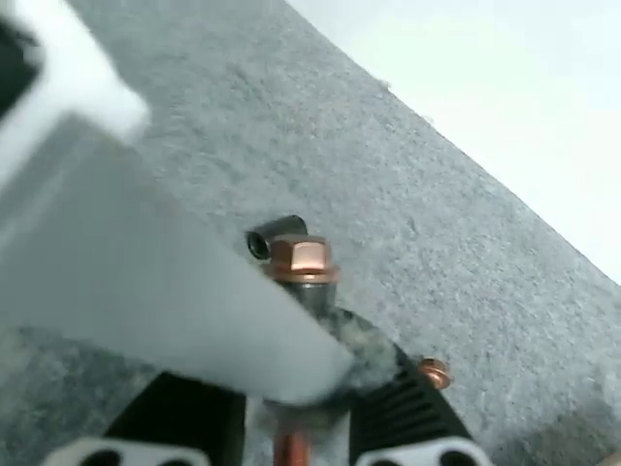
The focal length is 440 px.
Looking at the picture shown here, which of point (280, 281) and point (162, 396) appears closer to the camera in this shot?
point (162, 396)

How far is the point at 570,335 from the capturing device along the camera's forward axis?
12.91 inches

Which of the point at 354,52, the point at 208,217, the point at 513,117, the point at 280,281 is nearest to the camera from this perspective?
the point at 280,281

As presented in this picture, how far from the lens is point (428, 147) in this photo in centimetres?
42.9

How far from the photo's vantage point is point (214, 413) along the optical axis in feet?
0.276

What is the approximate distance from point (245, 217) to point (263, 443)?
0.417ft

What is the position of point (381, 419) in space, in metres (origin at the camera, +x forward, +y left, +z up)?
(0.086, -0.012, -0.037)

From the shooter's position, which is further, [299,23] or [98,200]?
[299,23]

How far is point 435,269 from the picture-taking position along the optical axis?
311 mm

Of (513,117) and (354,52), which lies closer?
(513,117)

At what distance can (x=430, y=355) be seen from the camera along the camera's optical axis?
25.6cm

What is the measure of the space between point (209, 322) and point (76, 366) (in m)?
0.141

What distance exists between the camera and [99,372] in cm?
17.6

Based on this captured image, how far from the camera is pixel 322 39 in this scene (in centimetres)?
49.0

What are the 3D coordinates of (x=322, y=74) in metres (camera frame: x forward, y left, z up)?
(0.435, 0.000, 0.158)

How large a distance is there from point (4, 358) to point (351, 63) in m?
0.420

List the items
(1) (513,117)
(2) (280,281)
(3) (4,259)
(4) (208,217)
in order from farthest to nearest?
(1) (513,117) > (4) (208,217) > (2) (280,281) > (3) (4,259)

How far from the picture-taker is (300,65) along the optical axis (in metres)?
0.427

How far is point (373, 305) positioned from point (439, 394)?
17.4 centimetres

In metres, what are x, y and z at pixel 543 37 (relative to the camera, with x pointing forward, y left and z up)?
(0.383, -0.193, 0.171)

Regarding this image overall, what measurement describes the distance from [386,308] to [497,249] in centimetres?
14.6

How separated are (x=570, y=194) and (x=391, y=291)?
0.243 metres

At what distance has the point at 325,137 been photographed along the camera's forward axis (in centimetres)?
36.2
